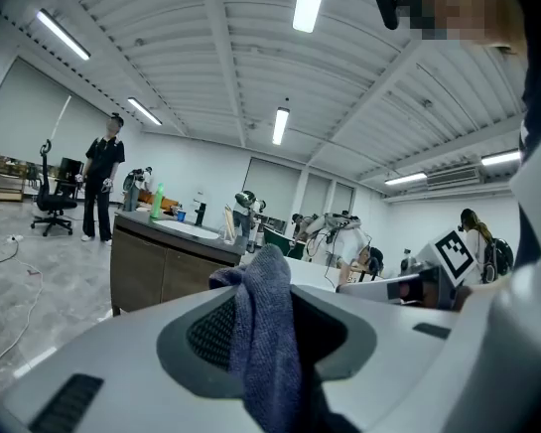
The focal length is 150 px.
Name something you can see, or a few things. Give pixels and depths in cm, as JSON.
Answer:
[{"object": "dark blue cloth", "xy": [261, 343], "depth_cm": 7.8}, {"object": "cabinet", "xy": [158, 273], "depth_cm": 66.2}]

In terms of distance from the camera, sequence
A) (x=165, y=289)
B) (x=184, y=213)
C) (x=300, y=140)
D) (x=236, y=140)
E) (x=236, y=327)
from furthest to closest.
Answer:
1. (x=236, y=140)
2. (x=300, y=140)
3. (x=184, y=213)
4. (x=165, y=289)
5. (x=236, y=327)

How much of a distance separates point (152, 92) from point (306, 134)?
133.93 inches

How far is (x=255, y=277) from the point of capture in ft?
0.30

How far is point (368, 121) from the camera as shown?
6.741 ft

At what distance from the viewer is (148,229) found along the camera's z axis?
2.124 feet

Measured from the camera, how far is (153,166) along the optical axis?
379.0 cm

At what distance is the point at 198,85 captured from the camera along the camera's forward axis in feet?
6.63

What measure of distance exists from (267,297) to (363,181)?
5075mm

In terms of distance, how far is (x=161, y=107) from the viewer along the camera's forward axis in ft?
8.23

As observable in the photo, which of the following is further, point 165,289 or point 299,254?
point 299,254

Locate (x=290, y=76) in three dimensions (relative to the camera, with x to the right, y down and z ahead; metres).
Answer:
(0.312, -1.965, 1.654)

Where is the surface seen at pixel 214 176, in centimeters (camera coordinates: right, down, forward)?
(-161.0, -117.6, 410.4)

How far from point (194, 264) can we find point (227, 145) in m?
4.30

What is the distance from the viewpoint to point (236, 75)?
1.75m

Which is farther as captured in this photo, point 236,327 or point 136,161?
point 136,161

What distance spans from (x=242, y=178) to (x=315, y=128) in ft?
7.78

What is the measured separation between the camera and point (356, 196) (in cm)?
442.1
